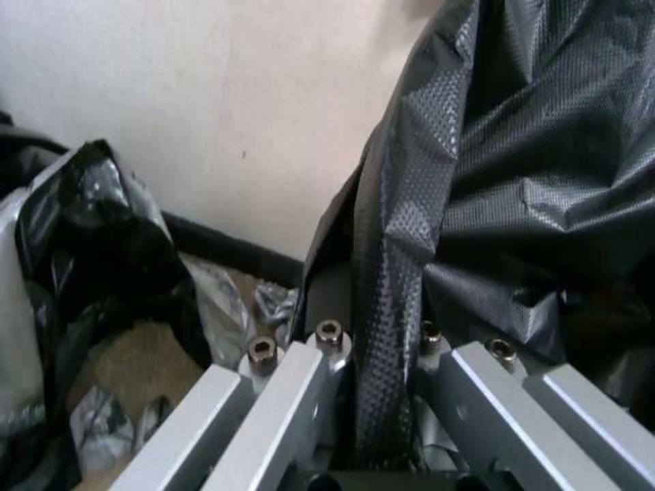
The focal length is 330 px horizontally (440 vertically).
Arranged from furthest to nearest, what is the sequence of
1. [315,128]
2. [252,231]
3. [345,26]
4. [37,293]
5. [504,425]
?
[252,231], [315,128], [345,26], [37,293], [504,425]

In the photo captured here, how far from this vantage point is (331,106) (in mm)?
358

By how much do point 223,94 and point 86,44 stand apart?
5.24 inches

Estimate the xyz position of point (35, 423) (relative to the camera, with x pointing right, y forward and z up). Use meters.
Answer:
(-0.226, 0.258, -0.104)

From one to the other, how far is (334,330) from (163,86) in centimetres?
33.4

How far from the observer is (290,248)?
1.617 feet

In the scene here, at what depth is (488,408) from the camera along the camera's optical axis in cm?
7.5

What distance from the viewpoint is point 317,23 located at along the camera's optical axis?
308 millimetres

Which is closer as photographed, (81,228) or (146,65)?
(81,228)

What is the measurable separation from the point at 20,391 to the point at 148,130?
0.751 feet

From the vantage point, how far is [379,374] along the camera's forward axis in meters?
0.097

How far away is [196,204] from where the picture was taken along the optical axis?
44.8 cm

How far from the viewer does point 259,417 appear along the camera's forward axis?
0.073 metres

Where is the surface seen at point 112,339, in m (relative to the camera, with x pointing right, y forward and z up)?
(-0.256, 0.397, -0.085)

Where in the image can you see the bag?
(382, 286)

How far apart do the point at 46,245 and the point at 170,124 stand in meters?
0.162

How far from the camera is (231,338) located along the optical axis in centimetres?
37.9

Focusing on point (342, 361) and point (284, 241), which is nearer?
point (342, 361)
